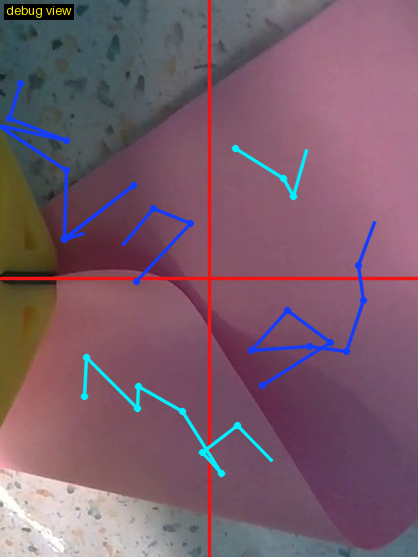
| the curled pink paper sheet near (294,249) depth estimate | 90 mm |
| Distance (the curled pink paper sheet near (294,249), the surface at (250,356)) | 24 mm |
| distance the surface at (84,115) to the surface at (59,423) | 65 mm |
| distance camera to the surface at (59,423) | 107 mm |
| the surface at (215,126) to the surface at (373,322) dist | 48 mm |
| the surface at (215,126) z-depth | 83 mm |
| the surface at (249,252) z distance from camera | 91 mm |
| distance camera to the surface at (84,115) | 85 mm |
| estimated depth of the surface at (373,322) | 95 mm |
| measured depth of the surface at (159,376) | 101 mm |
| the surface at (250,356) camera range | 99 mm |
